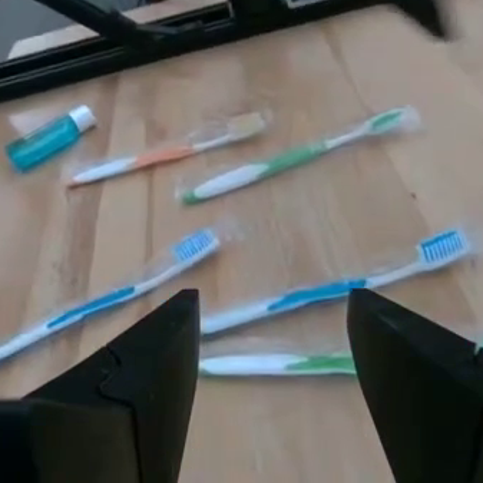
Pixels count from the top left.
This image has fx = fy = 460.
is the gripper right of the small mouthwash bottle at 33,148
Return a boolean.
Answer:
True
How far forward, along the gripper's axis, is the small mouthwash bottle at 33,148 from the tips of the jaws? [centimeters] Roughly is fine. Leave out the unit.
Answer:
35
Robot self-check: advance 60 cm in gripper direction; still short of the white cap at 80,115? Return a boolean.
Answer:
False
How far must the arm move sideways so the gripper is aligned with the white cap at 80,115? [centimeters] Roughly is fine. Leave out the unit. Positive means left.
Answer:
16
For alignment with the blue toothbrush at 445,247, what lateral step should the arm take? [centimeters] Roughly is fine. Leave out the unit. Use signs: + is left.
Answer:
-12
Report the distance the blue toothbrush at 445,247 lies ahead of the fingertips along the gripper's heading. [centimeters] Roughly is fine. Leave out the unit.
Answer:
15
